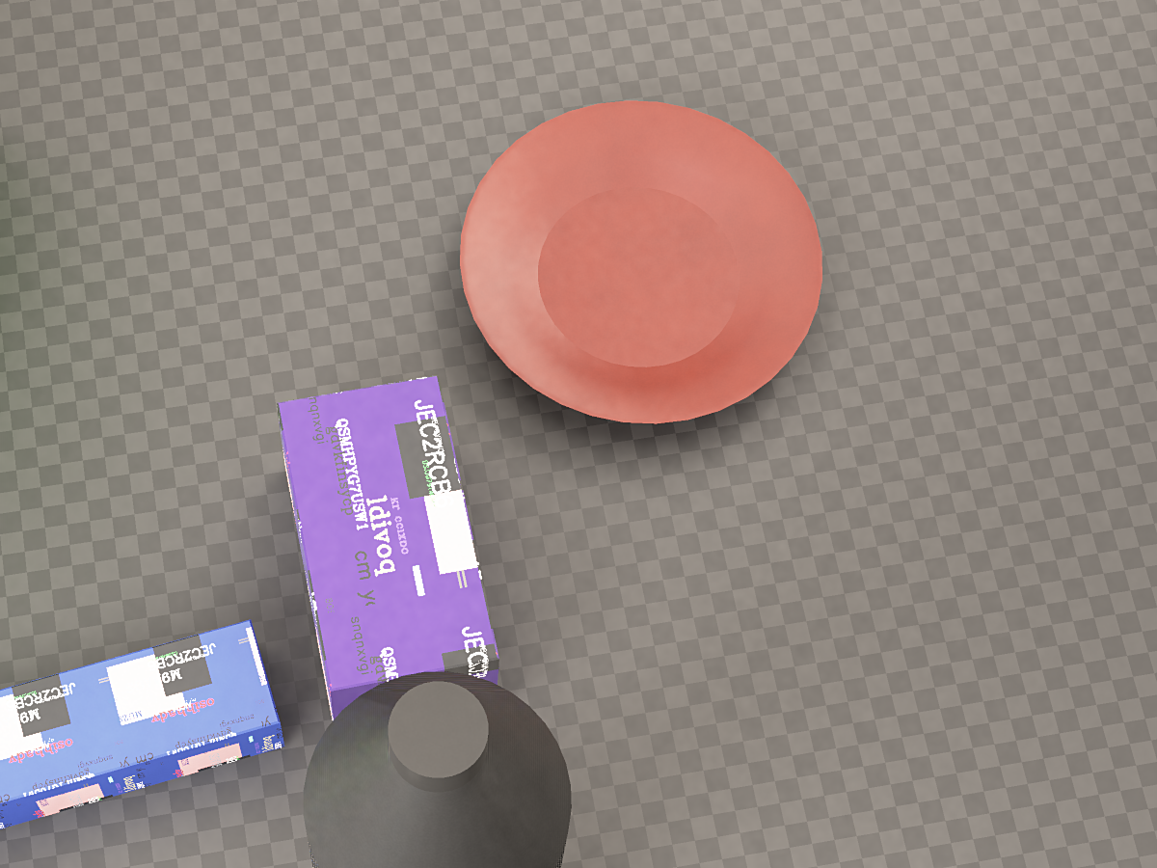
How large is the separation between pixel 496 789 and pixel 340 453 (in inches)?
11.56

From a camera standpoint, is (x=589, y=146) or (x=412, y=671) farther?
(x=589, y=146)

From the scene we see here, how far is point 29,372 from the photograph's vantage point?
43.91 inches

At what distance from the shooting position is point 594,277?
3.760ft

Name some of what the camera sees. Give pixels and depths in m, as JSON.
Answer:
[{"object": "box", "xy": [385, 537], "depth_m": 1.016}]

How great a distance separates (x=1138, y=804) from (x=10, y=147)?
596mm

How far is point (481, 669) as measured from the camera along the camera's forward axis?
100.6cm

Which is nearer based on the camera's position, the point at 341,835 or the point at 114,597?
the point at 341,835

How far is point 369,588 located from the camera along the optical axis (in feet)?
3.303

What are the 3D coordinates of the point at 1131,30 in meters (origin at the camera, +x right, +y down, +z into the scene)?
(0.274, -0.200, 1.222)

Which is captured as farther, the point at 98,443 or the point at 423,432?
the point at 98,443

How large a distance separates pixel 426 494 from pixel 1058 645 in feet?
0.953

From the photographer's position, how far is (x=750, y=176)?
1158mm

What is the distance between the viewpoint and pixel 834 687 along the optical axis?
3.530 feet

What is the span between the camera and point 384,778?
29.91 inches

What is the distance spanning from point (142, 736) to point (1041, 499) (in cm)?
41.4

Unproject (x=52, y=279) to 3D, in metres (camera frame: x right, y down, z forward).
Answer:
(-0.242, -0.071, 1.135)

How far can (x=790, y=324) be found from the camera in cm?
112.5
